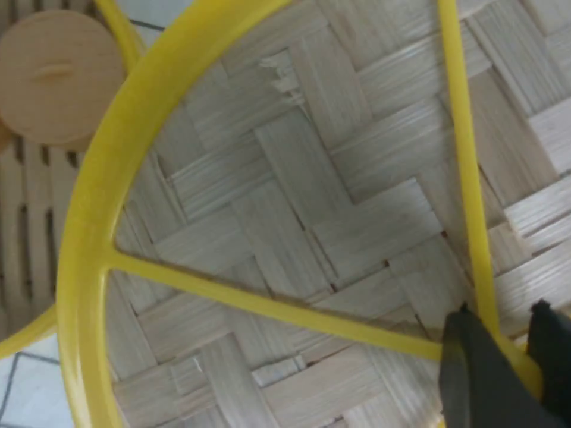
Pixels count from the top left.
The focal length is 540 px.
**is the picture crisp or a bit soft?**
a bit soft and grainy

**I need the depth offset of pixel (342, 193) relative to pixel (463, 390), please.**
Approximately 2.0 in.

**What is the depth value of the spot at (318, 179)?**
Approximately 5.4 in.

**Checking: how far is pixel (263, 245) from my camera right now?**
Approximately 5.5 in.

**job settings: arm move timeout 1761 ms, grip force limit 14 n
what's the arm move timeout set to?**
1761 ms

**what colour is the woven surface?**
pale beige or tan

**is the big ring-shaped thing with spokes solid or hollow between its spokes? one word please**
hollow

